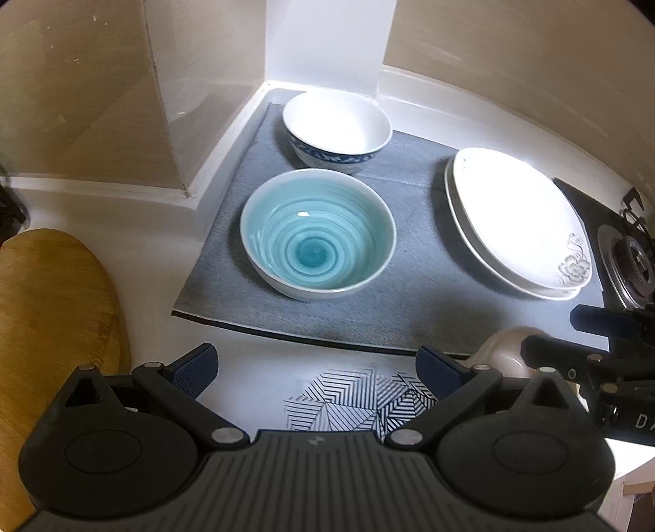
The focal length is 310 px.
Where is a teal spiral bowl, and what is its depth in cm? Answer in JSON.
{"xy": [317, 233], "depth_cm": 28.9}
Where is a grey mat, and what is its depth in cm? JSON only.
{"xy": [409, 303], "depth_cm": 27.6}
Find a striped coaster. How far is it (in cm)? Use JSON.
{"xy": [351, 404], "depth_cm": 22.8}
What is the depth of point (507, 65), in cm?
35.7
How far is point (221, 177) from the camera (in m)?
0.280
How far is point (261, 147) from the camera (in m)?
0.329
